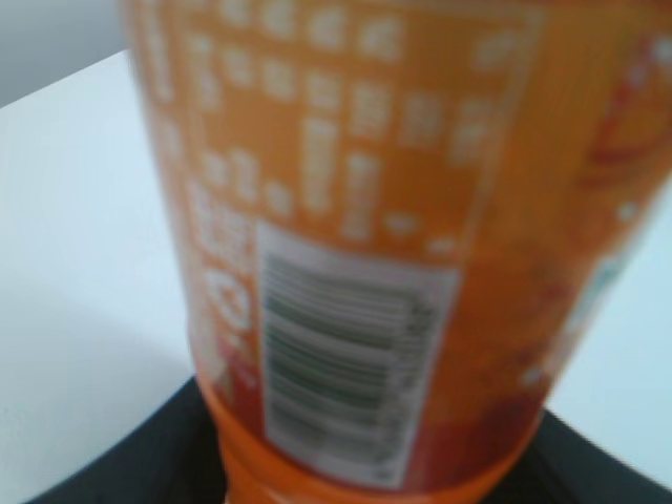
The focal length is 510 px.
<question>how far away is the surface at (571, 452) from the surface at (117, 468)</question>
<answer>6.6 centimeters</answer>
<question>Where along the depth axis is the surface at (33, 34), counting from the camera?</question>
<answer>41.7 centimeters</answer>
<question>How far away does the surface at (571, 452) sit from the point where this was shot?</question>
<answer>7.8 centimeters</answer>
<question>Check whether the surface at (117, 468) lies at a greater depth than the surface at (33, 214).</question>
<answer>no</answer>
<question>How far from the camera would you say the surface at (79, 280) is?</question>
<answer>23.0 centimeters</answer>
